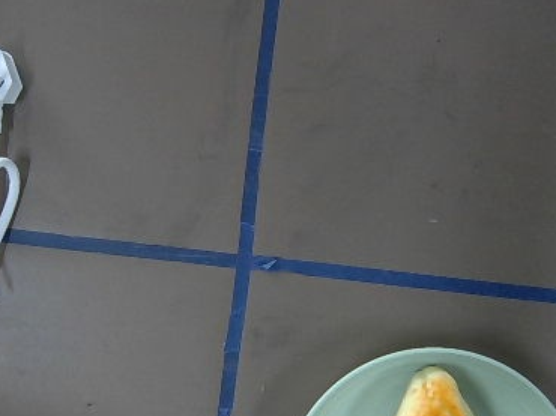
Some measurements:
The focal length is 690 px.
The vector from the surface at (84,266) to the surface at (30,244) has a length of 0.04 meters.
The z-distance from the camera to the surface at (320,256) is 0.48 meters.
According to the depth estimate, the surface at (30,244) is 0.47 meters from the camera.
